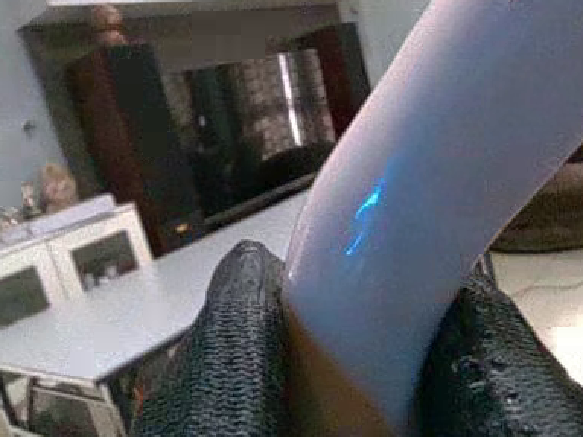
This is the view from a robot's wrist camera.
Query: How far does the white grip near (489, 124) lie from the point of view of this shot?
Result: 6.7 centimeters
Query: How far is pixel (370, 396) from me, looking through this camera?
Result: 7.4 centimeters
Query: Would pixel (335, 156) be more than 3 centimeters from the camera in this shot? Reply YES or NO.
Result: YES
Query: Find the depth of pixel (437, 212).
Result: 6.9 centimeters
Query: Depth reading at pixel (500, 139)?
Result: 6.7 centimeters
